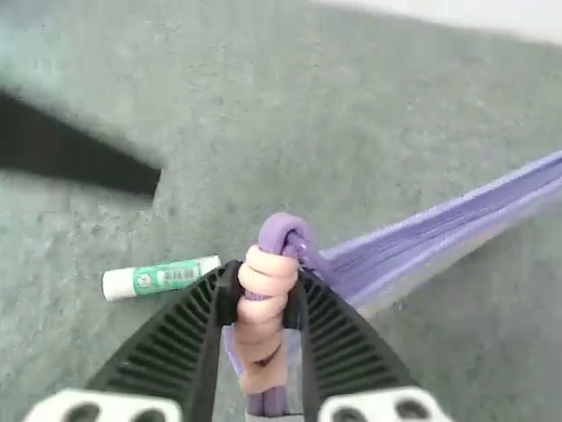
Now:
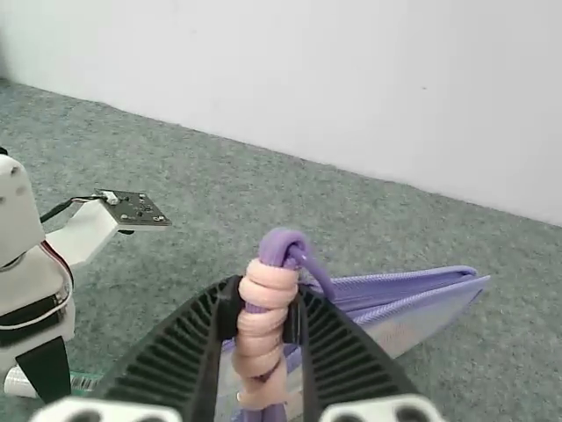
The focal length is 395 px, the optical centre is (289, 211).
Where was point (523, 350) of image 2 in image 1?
out of view
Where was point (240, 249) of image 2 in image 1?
[309, 131]
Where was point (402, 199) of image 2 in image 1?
[497, 60]
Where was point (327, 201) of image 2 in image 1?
[406, 71]
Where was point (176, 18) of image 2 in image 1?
out of view
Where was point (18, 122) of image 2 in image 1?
[70, 14]
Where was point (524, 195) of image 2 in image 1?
out of view
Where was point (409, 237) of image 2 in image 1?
[505, 106]
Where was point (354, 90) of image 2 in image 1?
out of view
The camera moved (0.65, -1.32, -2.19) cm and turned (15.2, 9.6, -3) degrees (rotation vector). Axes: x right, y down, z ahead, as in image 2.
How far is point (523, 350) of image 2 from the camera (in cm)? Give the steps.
Match in image 1: out of view, so can't triangulate
Depth by eye: about 36.0 cm
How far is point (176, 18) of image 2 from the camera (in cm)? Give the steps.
Match in image 1: out of view, so can't triangulate
Depth by eye: about 44.2 cm
